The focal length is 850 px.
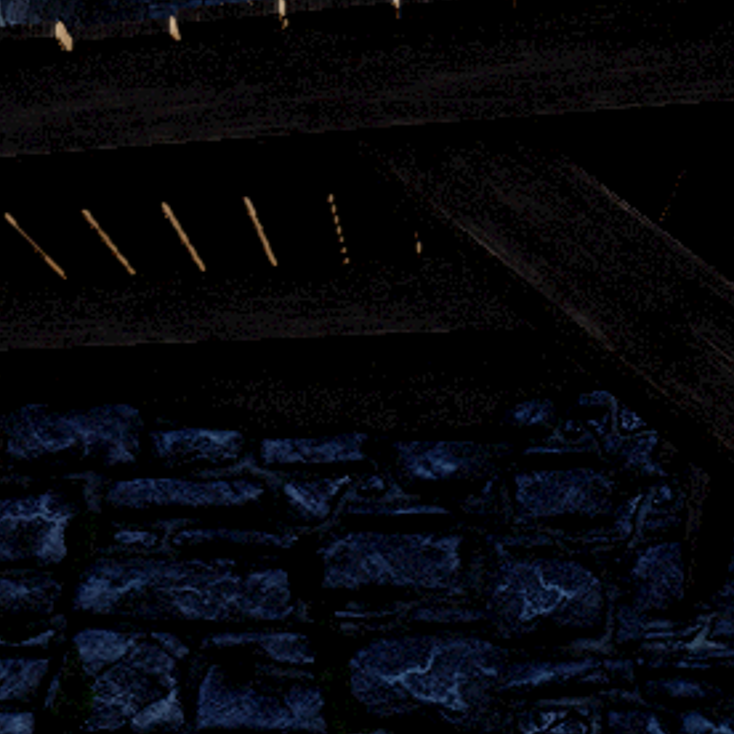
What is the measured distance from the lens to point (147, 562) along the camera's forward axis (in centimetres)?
442

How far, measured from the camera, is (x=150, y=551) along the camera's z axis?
4.45 meters

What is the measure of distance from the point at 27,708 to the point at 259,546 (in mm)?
1458

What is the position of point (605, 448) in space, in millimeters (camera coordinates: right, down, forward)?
(1256, 463, 4567)

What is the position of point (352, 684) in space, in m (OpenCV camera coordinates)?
(-0.08, 1.60, 4.06)

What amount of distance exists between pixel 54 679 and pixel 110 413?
1553mm

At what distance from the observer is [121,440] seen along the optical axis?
15.8 feet

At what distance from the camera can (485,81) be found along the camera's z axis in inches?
92.2

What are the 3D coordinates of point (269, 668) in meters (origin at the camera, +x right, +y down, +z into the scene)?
(-0.50, 1.55, 4.13)

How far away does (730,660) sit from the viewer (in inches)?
154

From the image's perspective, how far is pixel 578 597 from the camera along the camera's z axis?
4156 millimetres

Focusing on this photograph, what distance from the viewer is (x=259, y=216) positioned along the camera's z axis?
11.0 feet

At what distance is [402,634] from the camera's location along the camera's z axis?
4.23 metres

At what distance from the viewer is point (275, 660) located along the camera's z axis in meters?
4.16
